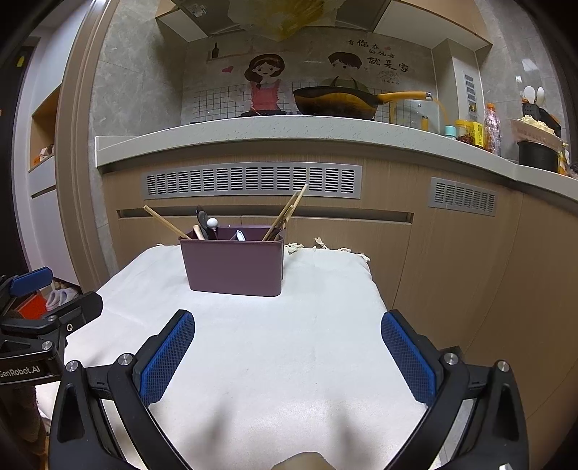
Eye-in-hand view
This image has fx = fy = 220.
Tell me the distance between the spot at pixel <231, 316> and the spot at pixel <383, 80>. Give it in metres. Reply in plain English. My estimate is 1.189 metres.
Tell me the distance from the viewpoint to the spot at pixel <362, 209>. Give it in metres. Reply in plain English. 0.517 metres or so.
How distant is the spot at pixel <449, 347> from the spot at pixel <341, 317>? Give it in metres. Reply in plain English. 0.752 metres
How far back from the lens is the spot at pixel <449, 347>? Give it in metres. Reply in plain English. I'd say 0.676 metres.
